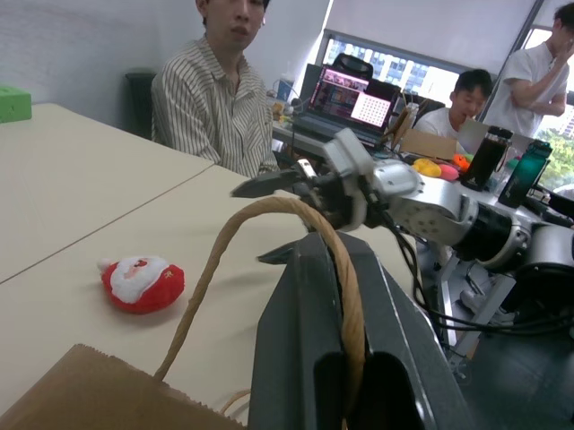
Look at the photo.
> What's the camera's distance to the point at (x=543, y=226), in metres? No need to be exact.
0.36 metres or so.
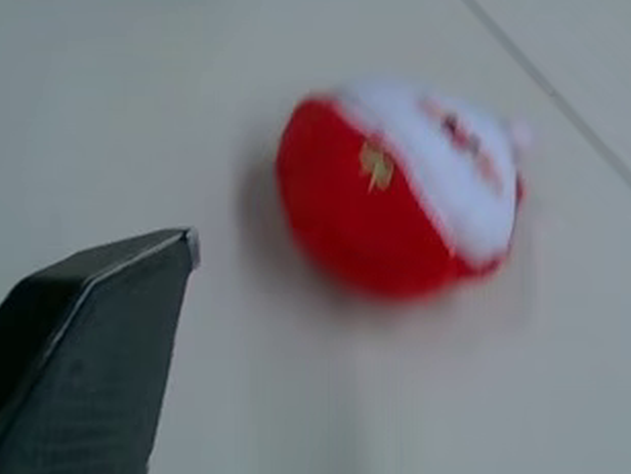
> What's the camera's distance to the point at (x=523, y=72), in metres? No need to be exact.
0.31 metres or so.
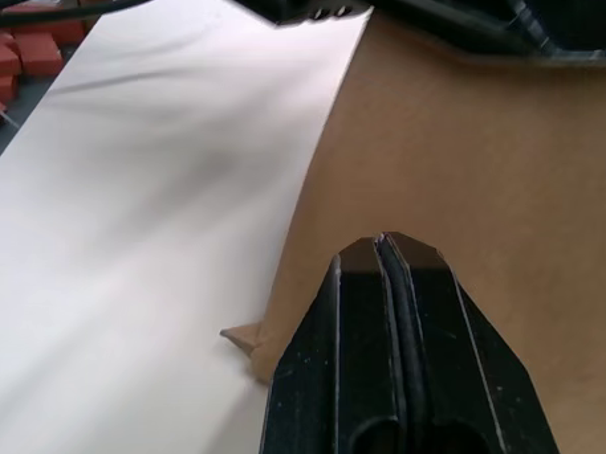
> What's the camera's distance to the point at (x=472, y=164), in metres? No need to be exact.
0.10 metres or so.
